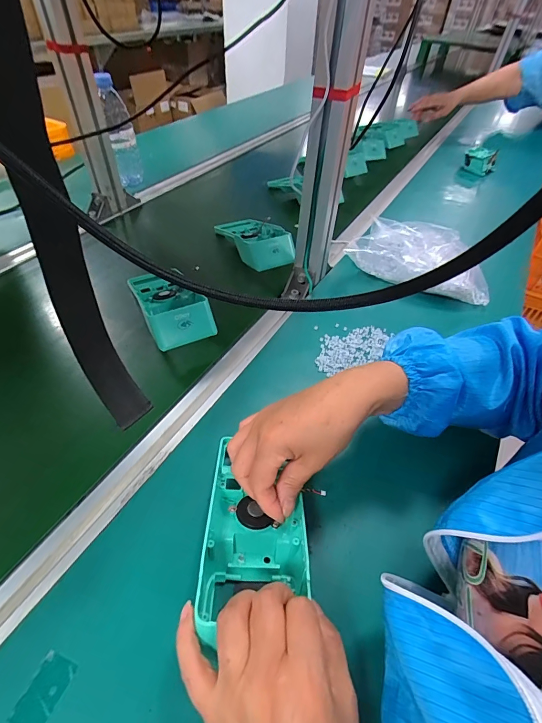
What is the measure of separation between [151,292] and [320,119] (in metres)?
0.32

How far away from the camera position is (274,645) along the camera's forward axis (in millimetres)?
210

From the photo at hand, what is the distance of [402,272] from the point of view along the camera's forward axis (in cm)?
56.0

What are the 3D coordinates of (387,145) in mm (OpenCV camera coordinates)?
(325, -603, 994)

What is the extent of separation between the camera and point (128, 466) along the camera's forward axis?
361mm

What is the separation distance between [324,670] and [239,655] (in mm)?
50

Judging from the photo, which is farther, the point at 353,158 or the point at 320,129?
the point at 353,158

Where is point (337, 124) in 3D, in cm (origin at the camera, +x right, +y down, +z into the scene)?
(7.7, -27.4, 41.1)

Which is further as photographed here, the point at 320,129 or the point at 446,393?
the point at 320,129

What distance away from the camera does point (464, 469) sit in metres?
0.36

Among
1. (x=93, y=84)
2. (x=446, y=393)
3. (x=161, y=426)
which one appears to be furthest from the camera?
(x=93, y=84)

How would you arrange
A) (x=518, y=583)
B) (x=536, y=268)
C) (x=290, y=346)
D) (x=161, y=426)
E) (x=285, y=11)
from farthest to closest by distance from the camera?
(x=285, y=11)
(x=536, y=268)
(x=290, y=346)
(x=161, y=426)
(x=518, y=583)

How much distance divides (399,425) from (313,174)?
0.33 meters

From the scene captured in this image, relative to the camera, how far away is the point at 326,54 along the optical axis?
1.161 feet

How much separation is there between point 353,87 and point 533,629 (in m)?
0.48

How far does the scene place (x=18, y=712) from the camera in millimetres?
239

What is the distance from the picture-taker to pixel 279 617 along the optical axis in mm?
223

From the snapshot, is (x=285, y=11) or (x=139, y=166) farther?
(x=285, y=11)

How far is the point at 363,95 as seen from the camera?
62.62 inches

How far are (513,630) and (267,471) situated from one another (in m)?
0.17

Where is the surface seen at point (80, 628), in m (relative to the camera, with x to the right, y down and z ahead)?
(-0.144, 0.202, 0.269)

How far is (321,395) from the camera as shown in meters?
0.29

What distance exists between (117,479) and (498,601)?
322mm
